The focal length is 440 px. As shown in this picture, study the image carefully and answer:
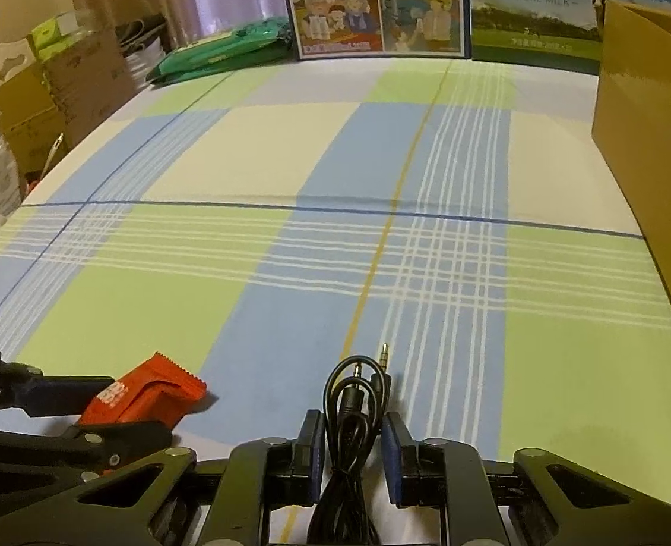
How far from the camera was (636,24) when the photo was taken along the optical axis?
0.666 feet

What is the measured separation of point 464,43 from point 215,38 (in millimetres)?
329

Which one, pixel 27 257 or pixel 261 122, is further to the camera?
pixel 261 122

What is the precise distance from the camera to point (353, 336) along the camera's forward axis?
21.8cm

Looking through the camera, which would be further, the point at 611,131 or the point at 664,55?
the point at 611,131

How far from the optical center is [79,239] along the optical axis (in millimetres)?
329

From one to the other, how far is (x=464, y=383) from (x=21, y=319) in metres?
0.303

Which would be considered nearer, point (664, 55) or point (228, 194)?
point (664, 55)

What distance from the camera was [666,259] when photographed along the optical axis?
0.668ft

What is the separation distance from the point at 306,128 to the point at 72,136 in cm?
93.1

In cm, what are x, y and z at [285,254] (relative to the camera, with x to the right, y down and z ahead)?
(-3.0, -1.2, 27.1)

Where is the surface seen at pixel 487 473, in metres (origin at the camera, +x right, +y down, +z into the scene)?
(0.031, 0.040, 0.080)

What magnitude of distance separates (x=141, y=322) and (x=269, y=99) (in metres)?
0.308

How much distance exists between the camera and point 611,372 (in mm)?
178

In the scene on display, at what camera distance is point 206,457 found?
0.180 metres

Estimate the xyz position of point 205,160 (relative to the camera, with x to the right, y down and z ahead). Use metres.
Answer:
(-0.116, -0.102, 0.380)

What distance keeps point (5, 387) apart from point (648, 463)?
279mm

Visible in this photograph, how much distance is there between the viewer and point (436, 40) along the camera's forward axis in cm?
48.0

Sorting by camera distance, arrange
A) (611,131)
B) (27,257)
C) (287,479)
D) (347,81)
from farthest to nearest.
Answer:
(347,81), (27,257), (611,131), (287,479)

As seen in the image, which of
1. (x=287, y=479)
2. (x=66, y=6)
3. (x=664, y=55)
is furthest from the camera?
(x=66, y=6)

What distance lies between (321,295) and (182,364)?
83 millimetres

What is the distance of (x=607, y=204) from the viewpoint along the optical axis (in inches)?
10.45

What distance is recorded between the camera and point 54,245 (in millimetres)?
332
